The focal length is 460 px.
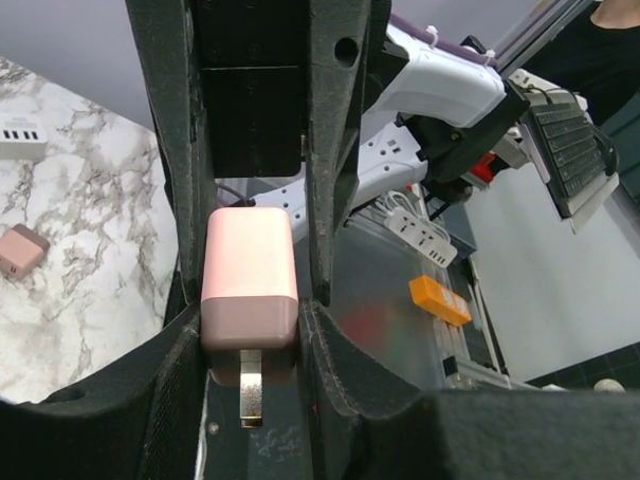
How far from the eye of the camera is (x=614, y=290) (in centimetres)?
205.9

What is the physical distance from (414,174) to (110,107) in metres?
0.51

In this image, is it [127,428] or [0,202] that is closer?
[127,428]

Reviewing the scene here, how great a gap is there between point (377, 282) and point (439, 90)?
492mm

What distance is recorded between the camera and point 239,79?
17.9cm

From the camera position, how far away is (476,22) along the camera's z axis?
0.72 m

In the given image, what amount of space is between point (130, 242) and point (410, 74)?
1.306ft

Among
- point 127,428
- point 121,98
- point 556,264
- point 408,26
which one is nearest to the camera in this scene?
point 127,428

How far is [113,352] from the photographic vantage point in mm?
476

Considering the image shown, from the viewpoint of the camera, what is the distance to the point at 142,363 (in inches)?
3.44

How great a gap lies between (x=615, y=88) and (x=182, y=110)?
1.76m

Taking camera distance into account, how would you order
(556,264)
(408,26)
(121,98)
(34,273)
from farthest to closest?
(556,264) > (121,98) > (34,273) > (408,26)

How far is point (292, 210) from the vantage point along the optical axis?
501mm

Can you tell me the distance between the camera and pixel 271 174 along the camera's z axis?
0.689 ft

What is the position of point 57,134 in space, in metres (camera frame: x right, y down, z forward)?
(-0.356, -0.143, 0.590)

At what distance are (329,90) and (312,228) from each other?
0.04 meters

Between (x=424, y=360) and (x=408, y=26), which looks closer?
(x=408, y=26)

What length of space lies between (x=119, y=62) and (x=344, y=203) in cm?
63.1

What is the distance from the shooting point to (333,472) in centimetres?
7.8

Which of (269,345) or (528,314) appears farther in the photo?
(528,314)

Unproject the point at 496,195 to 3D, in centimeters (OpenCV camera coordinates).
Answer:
(101.3, -25.8, 276.5)

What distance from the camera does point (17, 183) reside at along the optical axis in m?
0.51

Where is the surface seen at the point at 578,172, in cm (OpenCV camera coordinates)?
(35.2, -9.2, 66.5)
